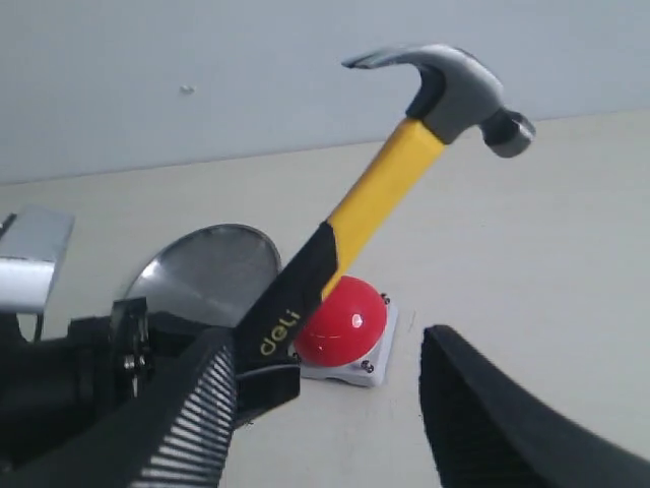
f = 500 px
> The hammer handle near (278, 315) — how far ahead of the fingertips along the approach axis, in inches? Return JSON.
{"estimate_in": 4.9}
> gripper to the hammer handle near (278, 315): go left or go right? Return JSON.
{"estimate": "left"}
